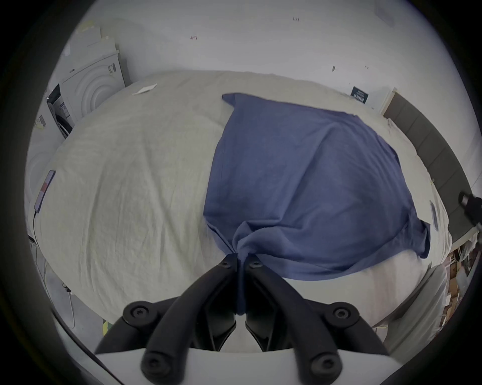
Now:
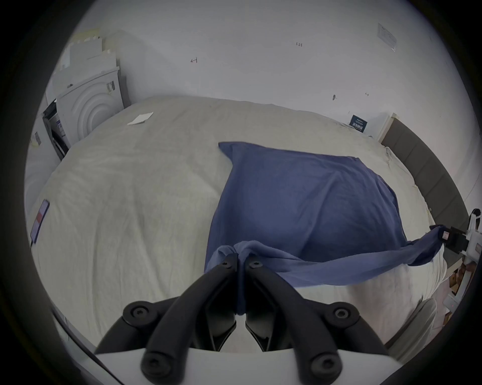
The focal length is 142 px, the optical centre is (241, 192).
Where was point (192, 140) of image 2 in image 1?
[197, 96]
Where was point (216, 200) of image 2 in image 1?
[220, 131]
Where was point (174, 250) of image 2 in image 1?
[178, 170]
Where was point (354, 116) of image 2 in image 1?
[355, 88]
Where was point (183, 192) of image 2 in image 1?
[190, 128]
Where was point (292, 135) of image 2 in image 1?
[292, 95]
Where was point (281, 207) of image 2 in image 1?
[282, 138]
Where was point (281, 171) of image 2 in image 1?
[281, 115]
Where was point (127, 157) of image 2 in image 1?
[135, 114]
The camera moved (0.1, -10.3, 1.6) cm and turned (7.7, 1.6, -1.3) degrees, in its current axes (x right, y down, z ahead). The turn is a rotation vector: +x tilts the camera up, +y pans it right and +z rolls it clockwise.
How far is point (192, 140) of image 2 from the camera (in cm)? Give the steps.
Match in image 1: (197, 96)
Lens distortion: too large to triangulate
Depth ≈ 38.7 cm
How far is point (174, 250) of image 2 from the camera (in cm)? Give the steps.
Match in image 1: (178, 170)
Lens distortion: too large to triangulate
Depth ≈ 20.1 cm
